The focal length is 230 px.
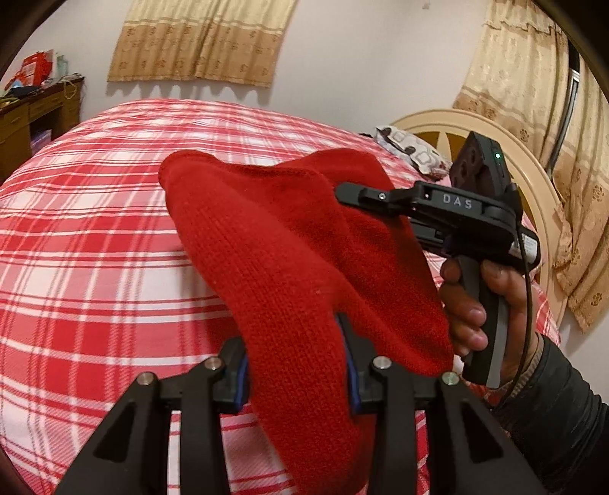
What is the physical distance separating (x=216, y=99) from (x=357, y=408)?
2240 millimetres

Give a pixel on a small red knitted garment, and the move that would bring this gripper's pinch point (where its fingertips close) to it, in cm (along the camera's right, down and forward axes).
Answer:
(281,259), offset (-0.7, -3.5, -2.4)

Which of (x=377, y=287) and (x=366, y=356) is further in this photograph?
(x=377, y=287)

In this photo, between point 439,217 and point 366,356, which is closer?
point 366,356

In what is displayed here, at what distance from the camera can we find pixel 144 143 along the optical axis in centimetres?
41.2

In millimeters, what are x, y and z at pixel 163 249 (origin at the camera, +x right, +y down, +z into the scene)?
(-153, -11, 233)

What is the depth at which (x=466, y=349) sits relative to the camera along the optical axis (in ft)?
0.466

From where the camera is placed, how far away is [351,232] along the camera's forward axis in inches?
6.25

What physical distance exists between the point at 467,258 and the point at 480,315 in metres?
0.047

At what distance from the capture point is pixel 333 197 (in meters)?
0.163

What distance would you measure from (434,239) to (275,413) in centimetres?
20.3

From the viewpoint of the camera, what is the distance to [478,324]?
13.4cm

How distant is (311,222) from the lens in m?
0.155

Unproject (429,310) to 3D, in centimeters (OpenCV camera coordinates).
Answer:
(9.2, 3.5, 14.1)

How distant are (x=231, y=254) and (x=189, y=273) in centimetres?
14.4

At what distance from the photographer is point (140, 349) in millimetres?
150

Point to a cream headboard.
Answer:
(533, 182)

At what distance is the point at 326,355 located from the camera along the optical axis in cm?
8.5

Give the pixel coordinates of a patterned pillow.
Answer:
(411, 146)

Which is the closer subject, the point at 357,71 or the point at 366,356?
the point at 366,356
